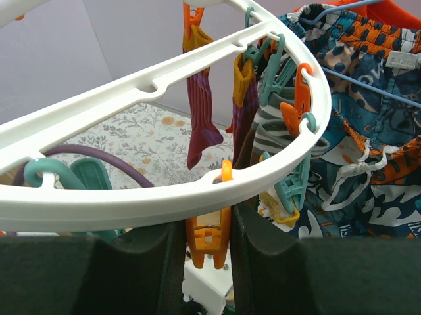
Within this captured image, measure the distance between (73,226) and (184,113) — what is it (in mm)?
745

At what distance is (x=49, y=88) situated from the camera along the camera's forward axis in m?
0.71

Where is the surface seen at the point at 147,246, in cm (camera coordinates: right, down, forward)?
(-1.7, 2.3, 6.8)

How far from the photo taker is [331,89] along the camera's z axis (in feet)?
1.05

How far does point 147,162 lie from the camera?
0.69 metres

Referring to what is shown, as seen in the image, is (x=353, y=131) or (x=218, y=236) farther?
(x=353, y=131)

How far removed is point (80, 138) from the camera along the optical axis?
2.456 feet

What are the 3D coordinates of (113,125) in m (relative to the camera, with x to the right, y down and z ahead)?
(-0.295, -0.106, 0.782)

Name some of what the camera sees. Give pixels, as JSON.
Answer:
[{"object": "maroon sock", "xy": [200, 111]}, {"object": "hanger", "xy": [165, 190]}]

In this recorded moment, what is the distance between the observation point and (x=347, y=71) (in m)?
0.30

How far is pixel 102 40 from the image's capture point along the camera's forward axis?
0.79 metres

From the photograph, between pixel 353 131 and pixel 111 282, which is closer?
pixel 111 282

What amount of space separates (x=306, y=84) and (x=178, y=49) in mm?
568

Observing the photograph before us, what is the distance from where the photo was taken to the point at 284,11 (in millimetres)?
502

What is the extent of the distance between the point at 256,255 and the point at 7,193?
2.77 inches

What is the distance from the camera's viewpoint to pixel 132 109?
82.7 centimetres

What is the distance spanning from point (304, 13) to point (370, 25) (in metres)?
0.07

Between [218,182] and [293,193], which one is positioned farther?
[293,193]
